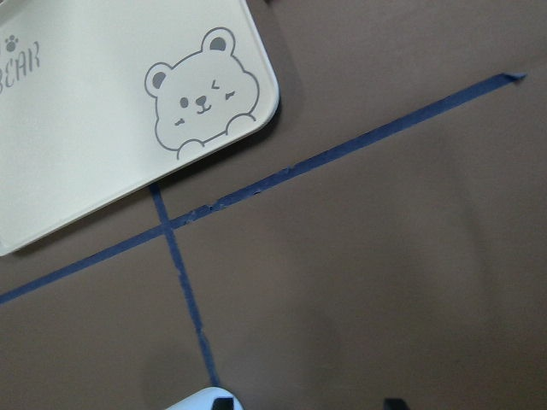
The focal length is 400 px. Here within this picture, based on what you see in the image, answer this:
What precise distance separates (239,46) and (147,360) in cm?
31.1

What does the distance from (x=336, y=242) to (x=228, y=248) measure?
0.10 metres

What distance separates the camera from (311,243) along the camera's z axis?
33.7 centimetres

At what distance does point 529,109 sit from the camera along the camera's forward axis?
0.29 m

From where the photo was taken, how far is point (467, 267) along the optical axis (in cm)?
29.9

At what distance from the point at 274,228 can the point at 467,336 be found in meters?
0.17

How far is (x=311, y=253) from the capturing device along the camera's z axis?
337 mm

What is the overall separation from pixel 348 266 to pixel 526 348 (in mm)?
139

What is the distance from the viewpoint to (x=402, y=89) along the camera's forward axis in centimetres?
31.6

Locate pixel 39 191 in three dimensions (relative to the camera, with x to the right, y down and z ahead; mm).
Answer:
(-257, -13, 431)

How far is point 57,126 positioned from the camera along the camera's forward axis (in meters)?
0.43

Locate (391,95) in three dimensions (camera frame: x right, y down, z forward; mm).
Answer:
(94, -87, 318)

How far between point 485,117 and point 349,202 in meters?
0.12

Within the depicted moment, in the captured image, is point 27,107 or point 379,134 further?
point 27,107

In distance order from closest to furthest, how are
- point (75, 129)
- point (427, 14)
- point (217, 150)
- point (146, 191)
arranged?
point (427, 14)
point (217, 150)
point (146, 191)
point (75, 129)

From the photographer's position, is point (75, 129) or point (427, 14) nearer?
point (427, 14)

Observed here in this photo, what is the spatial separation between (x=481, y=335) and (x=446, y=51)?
0.714 feet

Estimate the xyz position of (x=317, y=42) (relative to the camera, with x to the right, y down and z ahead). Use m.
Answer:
(0.037, -0.138, 0.338)

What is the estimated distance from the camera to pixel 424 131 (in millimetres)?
310

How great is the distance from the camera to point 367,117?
0.32 meters

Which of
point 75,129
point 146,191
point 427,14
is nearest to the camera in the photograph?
point 427,14

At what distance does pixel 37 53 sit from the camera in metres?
0.44
